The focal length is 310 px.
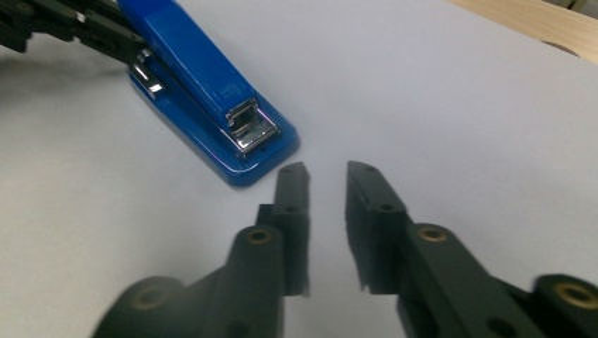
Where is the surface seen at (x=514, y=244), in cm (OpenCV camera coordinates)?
(10.3, 3.6, 14.5)

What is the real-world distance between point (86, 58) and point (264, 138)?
176mm

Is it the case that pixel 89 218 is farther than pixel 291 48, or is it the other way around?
pixel 291 48

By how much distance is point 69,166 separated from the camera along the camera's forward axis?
0.178 meters

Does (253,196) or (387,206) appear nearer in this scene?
(387,206)

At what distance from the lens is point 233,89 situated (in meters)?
0.157

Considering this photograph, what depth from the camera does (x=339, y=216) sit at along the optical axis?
15.6 centimetres

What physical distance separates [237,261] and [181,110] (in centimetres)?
14.5

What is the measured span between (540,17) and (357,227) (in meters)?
0.296

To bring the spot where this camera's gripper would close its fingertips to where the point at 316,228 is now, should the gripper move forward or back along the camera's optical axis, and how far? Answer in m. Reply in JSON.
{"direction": "forward", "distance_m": 0.040}

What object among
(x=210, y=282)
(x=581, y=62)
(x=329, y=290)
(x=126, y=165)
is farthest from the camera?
(x=581, y=62)

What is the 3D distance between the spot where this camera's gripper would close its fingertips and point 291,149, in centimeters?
6.5

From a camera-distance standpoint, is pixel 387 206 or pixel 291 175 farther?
pixel 291 175

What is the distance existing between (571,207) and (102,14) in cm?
29.0

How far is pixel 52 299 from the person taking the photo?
137 millimetres

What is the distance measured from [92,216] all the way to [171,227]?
4.4 centimetres

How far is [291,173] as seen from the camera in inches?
4.10

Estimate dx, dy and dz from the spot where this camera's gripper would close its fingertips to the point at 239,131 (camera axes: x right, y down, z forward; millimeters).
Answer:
(-40, -26, 49)

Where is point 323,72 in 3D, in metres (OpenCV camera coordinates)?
(0.018, -0.068, 0.217)

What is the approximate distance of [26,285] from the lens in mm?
141

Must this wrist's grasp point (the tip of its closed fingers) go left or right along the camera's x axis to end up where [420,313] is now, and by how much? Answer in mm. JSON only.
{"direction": "right", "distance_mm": 17}

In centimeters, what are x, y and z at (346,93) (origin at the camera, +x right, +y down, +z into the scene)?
(3.2, -5.0, 20.5)

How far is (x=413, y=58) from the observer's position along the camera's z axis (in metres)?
0.223

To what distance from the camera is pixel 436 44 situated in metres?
0.230

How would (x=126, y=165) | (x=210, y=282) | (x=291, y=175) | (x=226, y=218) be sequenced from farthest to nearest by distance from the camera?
1. (x=126, y=165)
2. (x=226, y=218)
3. (x=291, y=175)
4. (x=210, y=282)

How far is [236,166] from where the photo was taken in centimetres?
16.1
